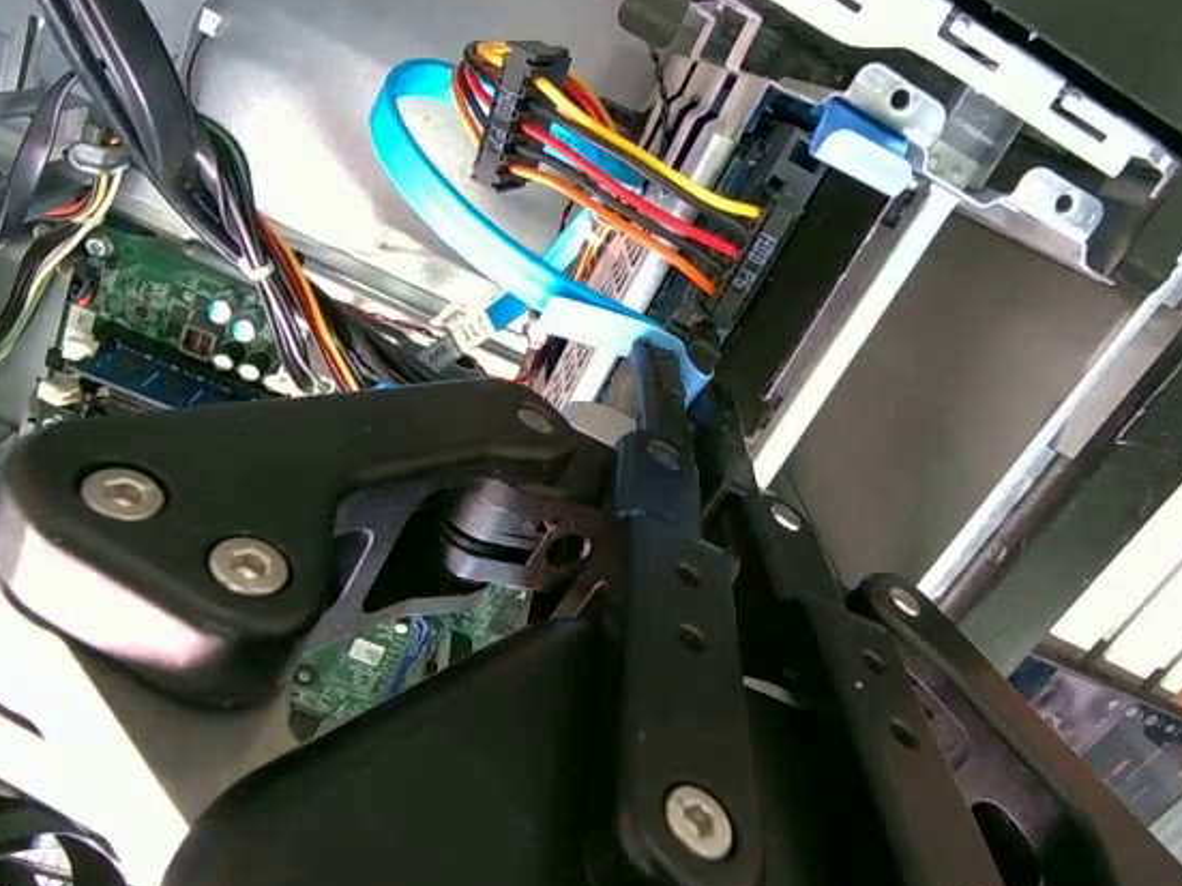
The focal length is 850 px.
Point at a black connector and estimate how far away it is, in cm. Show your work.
Position in the image: (533, 61)
Edges: (497, 190), (544, 43)
Size in pixels = sqrt((544 - 497)^2 + (190 - 43)^2) = 154 px
True size ≈ 2.5 cm
Distance from the camera = focal length * true size / size in pixels = 850 * 2.5 / 154 = 13.8 cm
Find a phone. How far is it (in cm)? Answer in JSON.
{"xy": [1153, 749], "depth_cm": 42.3}
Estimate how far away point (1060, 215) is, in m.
0.148
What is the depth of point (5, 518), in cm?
6.7
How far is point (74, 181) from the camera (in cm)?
24.8
